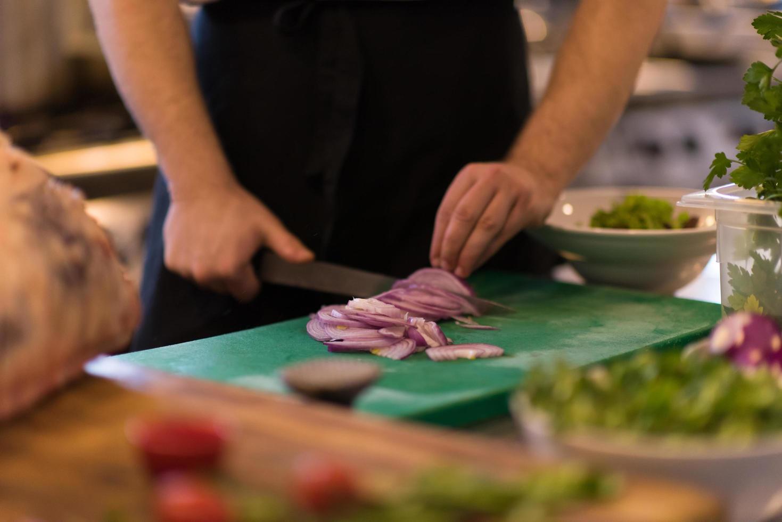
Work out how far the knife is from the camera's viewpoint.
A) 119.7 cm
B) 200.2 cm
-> A) 119.7 cm
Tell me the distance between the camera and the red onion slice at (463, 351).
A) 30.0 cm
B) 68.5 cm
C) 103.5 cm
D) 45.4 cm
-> C) 103.5 cm
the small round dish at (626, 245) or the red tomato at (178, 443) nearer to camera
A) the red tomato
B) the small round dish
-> A) the red tomato
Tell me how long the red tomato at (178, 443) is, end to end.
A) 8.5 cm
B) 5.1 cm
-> B) 5.1 cm
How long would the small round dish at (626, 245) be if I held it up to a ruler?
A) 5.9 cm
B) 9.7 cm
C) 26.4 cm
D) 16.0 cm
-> D) 16.0 cm
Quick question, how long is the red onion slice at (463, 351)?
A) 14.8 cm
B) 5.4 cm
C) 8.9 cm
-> B) 5.4 cm
